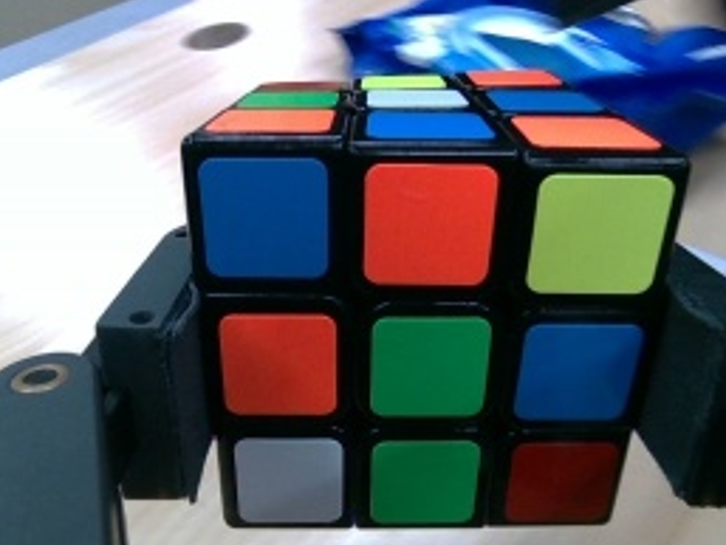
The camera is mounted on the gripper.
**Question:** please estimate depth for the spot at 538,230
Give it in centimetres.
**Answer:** 7.3 centimetres.

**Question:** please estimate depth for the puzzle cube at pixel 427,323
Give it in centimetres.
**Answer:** 7.7 centimetres.

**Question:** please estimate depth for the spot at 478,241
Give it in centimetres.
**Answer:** 7.4 centimetres.

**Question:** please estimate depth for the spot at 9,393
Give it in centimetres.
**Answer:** 6.7 centimetres.

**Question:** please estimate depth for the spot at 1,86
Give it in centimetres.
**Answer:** 42.3 centimetres.

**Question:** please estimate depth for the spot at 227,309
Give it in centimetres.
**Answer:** 7.9 centimetres.

